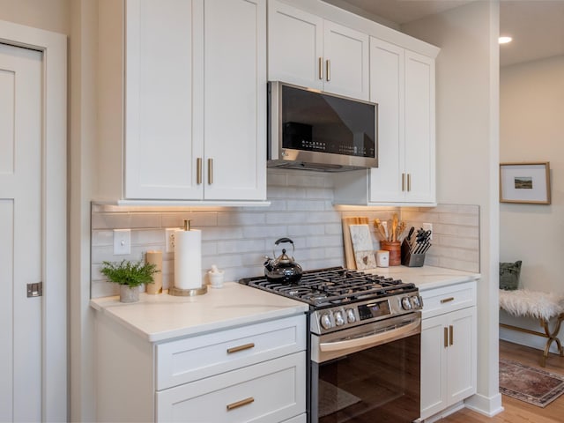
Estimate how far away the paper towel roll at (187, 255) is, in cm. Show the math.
Edge pixels: (188, 230), (188, 289)
Physical size ≈ 28.1 cm
Apparent size = 289 − 230 = 59 px
Focal length ≈ 430 px
Depth = focal length × physical size / apparent size = 430 × 28.1 / 59 = 204.8 cm
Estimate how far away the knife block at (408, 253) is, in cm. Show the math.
Edge pixels: (406, 240), (406, 266)
Physical size ≈ 18.6 cm
Apparent size = 266 − 240 = 26 px
Depth = focal length × physical size / apparent size = 430 × 18.6 / 26 = 307.6 cm
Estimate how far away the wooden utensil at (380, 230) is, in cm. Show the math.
Edge pixels: (378, 218), (379, 240)
Physical size ≈ 15.8 cm
Apparent size = √((379 − 378)² + (240 − 218)²) = 22 px
Depth = focal length × physical size / apparent size = 430 × 15.8 / 22 = 308.8 cm
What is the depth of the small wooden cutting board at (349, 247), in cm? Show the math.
Edge pixels: (355, 216), (355, 269)
Physical size ≈ 35.5 cm
Apparent size = 269 − 216 = 53 px
Depth = focal length × physical size / apparent size = 430 × 35.5 / 53 = 288.0 cm
